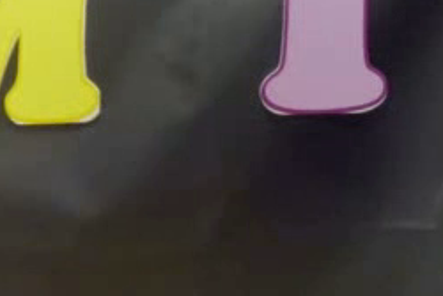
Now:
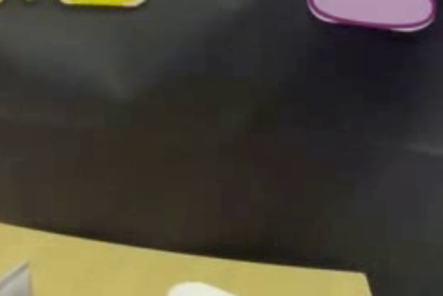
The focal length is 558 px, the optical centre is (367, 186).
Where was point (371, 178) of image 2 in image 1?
[351, 261]
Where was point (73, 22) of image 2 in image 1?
[29, 143]
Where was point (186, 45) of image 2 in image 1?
[145, 156]
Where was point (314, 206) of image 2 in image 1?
out of view
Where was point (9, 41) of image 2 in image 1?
out of view
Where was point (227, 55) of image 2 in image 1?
[188, 159]
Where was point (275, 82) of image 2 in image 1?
[240, 180]
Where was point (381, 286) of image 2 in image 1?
out of view
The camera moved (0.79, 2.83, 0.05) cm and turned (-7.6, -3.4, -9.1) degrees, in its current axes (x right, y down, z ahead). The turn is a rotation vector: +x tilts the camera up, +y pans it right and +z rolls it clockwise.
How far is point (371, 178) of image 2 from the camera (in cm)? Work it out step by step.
Match in image 1: (351, 261)
Lens distortion: too large to triangulate
Depth by eye ≈ 77.7 cm
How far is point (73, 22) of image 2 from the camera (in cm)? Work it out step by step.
Match in image 1: (29, 143)
Lens distortion: too large to triangulate
Depth by eye ≈ 64.4 cm
